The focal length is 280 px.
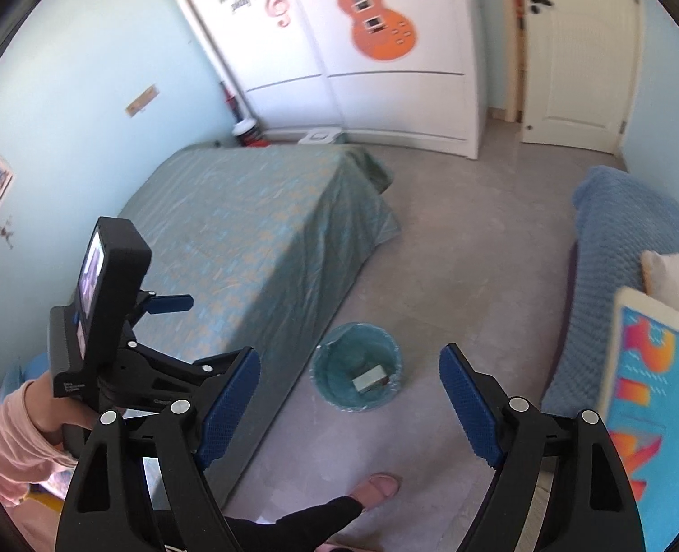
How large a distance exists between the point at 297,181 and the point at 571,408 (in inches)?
38.59

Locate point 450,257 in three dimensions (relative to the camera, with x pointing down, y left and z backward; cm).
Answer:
(-7.6, -44.9, -106.6)

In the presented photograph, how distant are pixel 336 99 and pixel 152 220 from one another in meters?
1.246

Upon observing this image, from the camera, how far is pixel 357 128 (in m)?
1.582

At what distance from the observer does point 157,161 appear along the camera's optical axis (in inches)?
59.29

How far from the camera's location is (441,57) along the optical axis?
91.6cm

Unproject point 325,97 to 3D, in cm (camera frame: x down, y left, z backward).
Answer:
(-110.9, 9.6, -147.0)

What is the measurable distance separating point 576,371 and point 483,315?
472 millimetres

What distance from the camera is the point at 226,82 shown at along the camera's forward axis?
5.097 feet

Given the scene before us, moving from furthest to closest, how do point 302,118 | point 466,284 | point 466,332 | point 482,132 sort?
point 302,118 > point 482,132 > point 466,284 > point 466,332

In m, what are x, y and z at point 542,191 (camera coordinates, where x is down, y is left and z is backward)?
(-0.432, -1.022, -1.076)

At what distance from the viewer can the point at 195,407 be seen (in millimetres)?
75

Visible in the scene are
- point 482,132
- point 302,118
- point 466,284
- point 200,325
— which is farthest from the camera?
point 302,118

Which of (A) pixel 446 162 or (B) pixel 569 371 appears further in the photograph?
(A) pixel 446 162

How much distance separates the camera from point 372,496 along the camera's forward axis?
2.165ft

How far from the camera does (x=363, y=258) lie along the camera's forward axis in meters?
1.092

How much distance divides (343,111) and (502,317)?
4.748 ft

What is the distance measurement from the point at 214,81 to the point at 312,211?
1.732m

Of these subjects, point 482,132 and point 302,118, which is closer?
point 482,132

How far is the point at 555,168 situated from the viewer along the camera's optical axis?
3.665ft

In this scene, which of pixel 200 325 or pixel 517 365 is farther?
pixel 517 365

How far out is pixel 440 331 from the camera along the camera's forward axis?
36.79 inches

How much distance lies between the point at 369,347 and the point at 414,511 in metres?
0.605
